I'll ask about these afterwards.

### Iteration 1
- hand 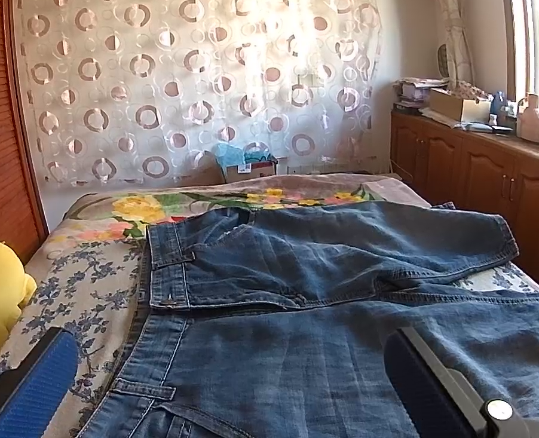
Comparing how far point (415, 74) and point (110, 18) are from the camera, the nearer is point (110, 18).
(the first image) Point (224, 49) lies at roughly six feet from the camera.

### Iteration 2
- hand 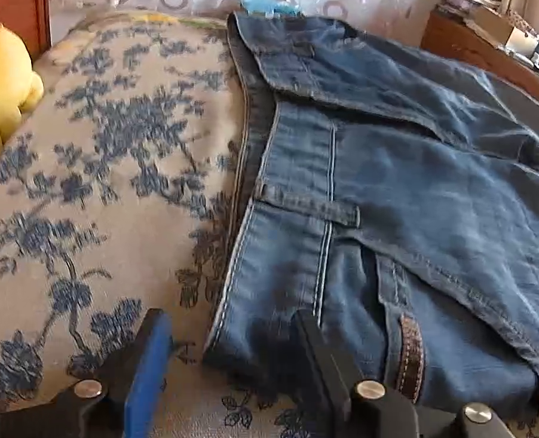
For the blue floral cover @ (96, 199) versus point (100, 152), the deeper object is point (100, 152).
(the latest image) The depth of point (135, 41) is one foot.
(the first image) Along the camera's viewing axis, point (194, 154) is seven feet out.
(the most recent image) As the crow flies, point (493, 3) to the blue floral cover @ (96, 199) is eight feet.
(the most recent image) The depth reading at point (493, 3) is five feet.
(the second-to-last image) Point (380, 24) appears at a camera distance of seven feet.
